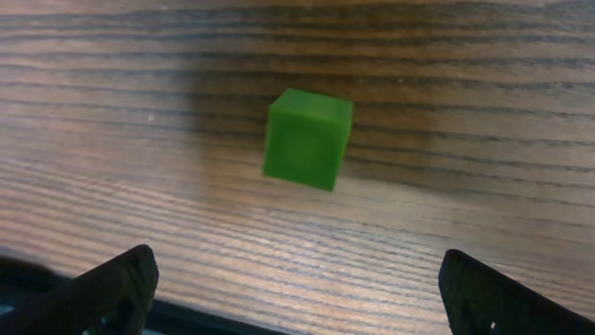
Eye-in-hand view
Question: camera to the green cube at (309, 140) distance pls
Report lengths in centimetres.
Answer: about 9.8 cm

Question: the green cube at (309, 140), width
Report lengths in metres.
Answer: about 0.026 m

